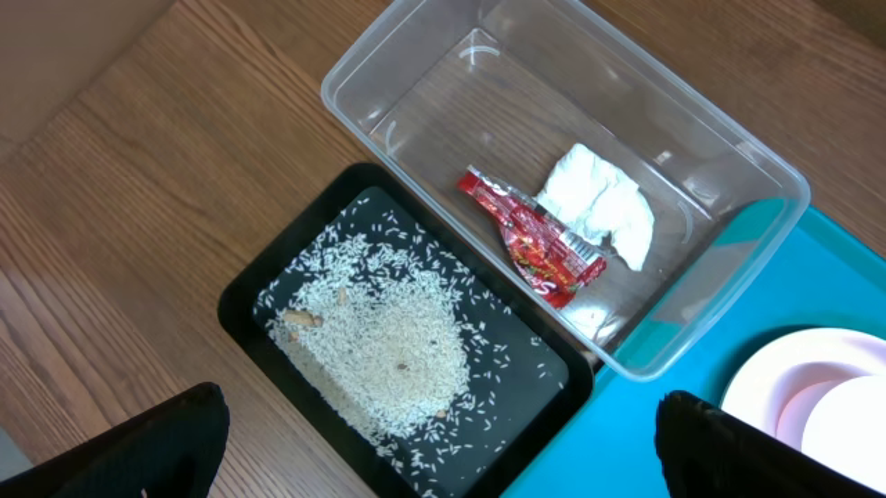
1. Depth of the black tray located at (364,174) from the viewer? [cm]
41.4 cm, roughly.
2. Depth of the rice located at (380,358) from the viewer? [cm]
39.6 cm, roughly.
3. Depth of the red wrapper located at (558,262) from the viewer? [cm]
36.3 cm, roughly.
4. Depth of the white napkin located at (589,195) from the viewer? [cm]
37.2 cm, roughly.
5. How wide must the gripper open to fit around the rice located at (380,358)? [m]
roughly 0.189 m
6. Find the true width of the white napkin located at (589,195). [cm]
Approximately 6.2 cm.
